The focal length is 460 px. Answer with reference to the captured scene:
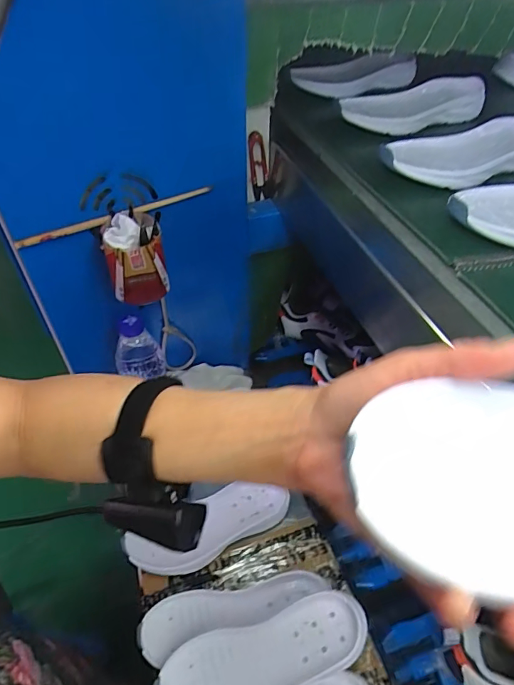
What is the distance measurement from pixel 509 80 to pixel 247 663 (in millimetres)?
883

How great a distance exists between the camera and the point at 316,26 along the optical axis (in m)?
0.50

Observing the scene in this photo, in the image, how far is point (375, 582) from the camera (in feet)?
1.98

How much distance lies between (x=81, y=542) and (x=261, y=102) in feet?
3.92

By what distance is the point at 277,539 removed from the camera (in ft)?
1.97

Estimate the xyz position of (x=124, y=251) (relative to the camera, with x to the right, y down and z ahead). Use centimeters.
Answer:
(-14.0, -9.6, 48.3)

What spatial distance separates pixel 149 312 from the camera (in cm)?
65.3

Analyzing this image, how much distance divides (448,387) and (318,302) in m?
0.64

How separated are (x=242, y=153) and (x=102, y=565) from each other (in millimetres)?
1132

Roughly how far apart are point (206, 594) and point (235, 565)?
0.174 feet

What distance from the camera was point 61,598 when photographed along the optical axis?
3.919 feet

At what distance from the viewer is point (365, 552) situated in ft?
2.02

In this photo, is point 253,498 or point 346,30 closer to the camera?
point 346,30

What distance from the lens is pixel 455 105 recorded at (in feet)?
1.97

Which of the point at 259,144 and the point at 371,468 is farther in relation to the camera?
the point at 259,144

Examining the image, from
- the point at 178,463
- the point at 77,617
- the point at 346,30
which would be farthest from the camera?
the point at 77,617

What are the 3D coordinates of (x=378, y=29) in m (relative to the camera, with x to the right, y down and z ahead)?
(0.141, -0.364, 0.529)

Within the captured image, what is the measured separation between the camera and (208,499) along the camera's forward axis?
24.18 inches

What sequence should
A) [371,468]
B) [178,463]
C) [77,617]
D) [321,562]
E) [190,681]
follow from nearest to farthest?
1. [371,468]
2. [178,463]
3. [190,681]
4. [321,562]
5. [77,617]

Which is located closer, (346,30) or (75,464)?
(75,464)

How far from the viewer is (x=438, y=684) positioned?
0.53m

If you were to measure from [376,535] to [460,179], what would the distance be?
0.44 m

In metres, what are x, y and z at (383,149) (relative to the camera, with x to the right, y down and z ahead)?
(0.140, -0.214, 0.505)
